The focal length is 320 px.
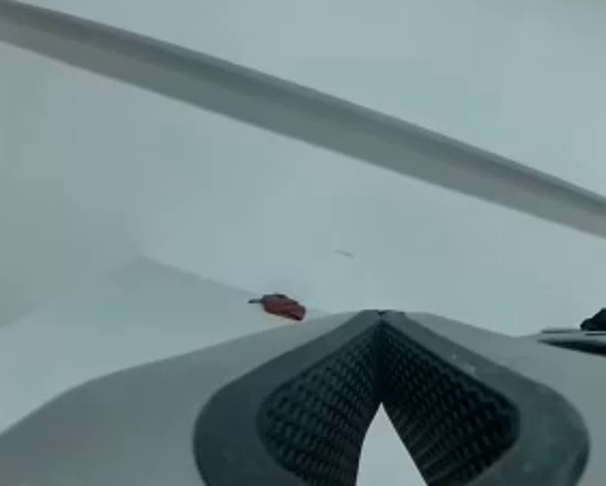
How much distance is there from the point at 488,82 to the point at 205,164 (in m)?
0.92

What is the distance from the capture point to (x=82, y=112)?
38.78 inches

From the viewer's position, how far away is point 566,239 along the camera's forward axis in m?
1.00

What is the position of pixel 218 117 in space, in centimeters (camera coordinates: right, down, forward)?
(-27.7, -38.1, 97.1)

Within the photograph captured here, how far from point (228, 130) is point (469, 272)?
0.93m

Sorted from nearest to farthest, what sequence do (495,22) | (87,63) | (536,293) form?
1. (495,22)
2. (87,63)
3. (536,293)

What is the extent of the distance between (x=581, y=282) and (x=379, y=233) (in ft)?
2.91

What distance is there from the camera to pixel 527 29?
728 millimetres

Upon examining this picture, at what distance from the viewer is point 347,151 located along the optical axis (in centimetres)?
97.3

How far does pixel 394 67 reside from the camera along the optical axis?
2.567ft

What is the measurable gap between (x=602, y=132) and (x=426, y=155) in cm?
67.4

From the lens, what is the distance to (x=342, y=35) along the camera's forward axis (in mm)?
770

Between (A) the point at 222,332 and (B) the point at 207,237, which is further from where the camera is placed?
(B) the point at 207,237

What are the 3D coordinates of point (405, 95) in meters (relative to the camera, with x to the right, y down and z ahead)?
(0.277, -0.402, 0.798)

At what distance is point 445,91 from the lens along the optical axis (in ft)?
2.59

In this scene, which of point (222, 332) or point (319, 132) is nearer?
point (222, 332)

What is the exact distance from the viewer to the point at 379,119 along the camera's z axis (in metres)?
0.84

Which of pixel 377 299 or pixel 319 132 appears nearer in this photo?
pixel 319 132

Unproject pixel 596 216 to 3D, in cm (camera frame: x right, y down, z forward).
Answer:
(114.8, -4.2, 97.8)

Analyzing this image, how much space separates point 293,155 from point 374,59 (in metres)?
0.39

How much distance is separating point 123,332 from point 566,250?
4.643ft

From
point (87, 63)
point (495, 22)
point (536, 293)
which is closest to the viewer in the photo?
point (495, 22)

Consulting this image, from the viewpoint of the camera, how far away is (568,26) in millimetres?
714
